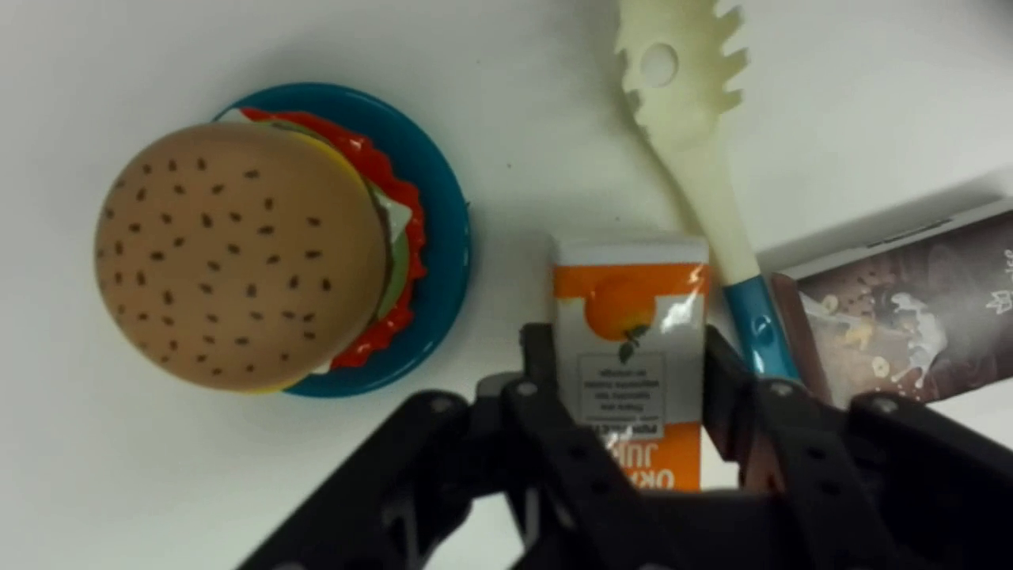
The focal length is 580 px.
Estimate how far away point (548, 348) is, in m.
0.15
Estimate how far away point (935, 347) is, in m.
0.16
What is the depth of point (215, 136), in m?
0.12
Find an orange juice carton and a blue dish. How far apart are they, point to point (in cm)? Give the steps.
Orange juice carton: at (631, 279), depth ≈ 14.7 cm
Blue dish: at (339, 104), depth ≈ 17.1 cm
Offset across the image ≈ 9.6 cm
Depth offset = 17.1 - 14.7 = 2.4 cm
Distance = √(offset across the image² + depth offset²) = √(9.6² + 2.4²) = 9.9 cm
